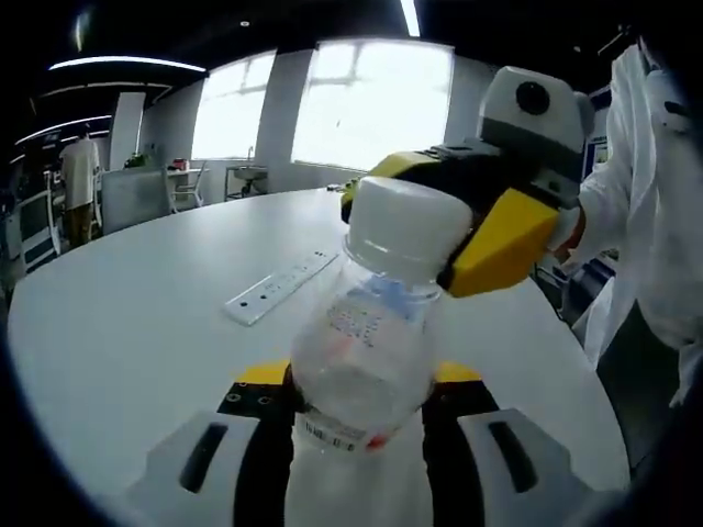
1. Measure pixel (514, 356) to pixel (454, 127), straight line. I need it in meters. Number only.
2.41
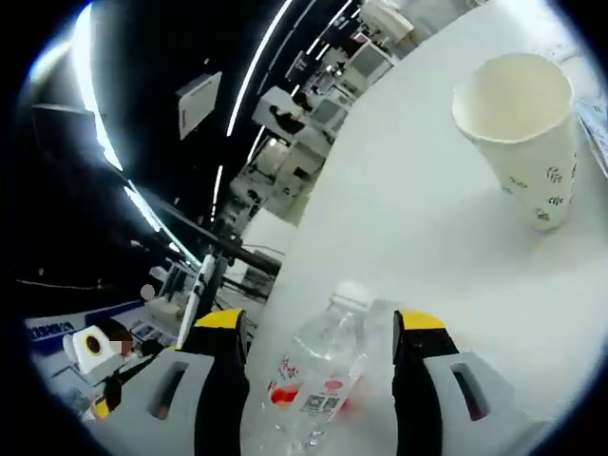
2. Measure pixel (198, 84) to pixel (318, 228), straight line. I need it in meters. Number only.
3.07
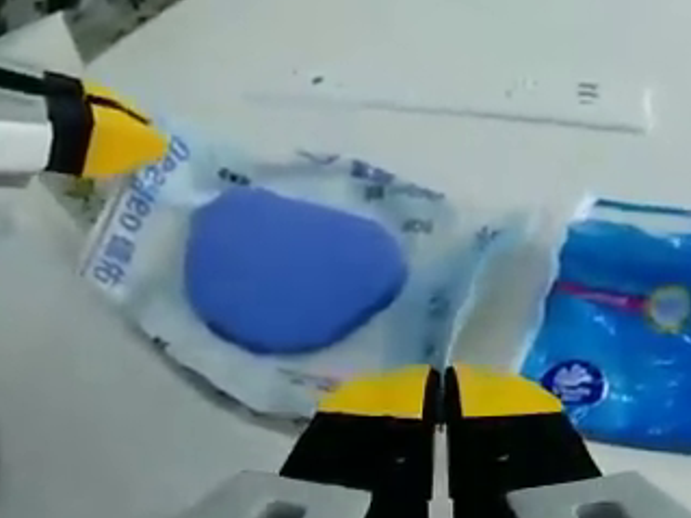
3. Measure pixel (479, 128) to pixel (683, 376), straight line. I need it in meters. Number only.
0.18
